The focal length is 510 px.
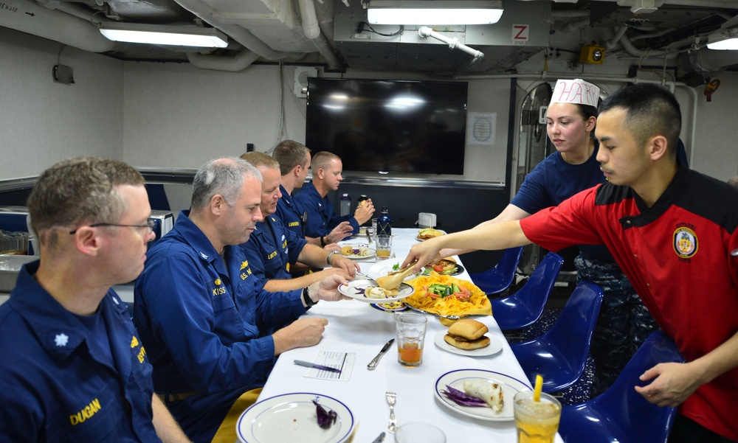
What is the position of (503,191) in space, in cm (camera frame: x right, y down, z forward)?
(168, -38, 630)

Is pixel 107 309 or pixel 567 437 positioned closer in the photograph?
pixel 107 309

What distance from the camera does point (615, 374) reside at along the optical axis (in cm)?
276

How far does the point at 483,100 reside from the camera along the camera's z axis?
6246 millimetres

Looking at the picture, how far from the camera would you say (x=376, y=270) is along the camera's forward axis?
2.84 metres

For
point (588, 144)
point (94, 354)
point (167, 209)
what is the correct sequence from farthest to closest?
1. point (167, 209)
2. point (588, 144)
3. point (94, 354)

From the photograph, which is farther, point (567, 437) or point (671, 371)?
point (567, 437)

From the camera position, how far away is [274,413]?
54.0 inches

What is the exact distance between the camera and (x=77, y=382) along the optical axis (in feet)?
3.88

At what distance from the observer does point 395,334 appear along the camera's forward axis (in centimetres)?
202

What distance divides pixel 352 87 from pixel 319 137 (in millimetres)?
714

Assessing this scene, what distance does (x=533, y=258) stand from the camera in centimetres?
622

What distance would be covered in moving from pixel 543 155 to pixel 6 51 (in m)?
5.58

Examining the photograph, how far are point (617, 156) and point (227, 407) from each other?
166 cm

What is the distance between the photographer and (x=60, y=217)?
1.15 meters

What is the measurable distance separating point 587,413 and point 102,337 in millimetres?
1672

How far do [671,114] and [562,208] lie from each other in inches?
23.6

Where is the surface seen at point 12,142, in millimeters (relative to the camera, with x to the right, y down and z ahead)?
(-3320, -735, 4715)

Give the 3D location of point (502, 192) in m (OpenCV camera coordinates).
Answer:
(1.66, -0.36, 6.30)

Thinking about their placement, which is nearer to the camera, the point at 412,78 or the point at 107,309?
the point at 107,309

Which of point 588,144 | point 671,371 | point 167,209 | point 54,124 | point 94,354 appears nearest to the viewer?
point 94,354

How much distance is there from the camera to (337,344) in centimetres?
189

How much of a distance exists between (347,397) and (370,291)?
0.72 meters
